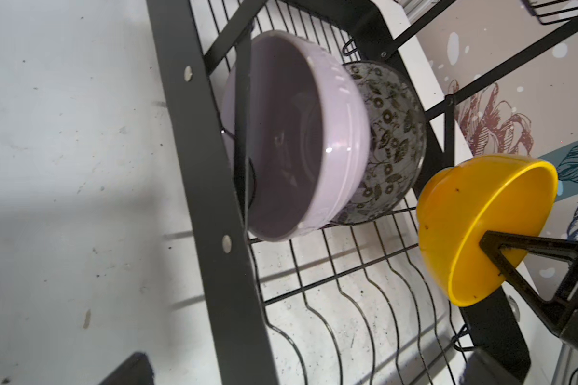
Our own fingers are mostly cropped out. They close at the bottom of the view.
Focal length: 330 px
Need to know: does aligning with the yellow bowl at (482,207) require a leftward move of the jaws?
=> No
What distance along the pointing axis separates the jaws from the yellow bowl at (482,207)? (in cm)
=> Still 11.0 cm.
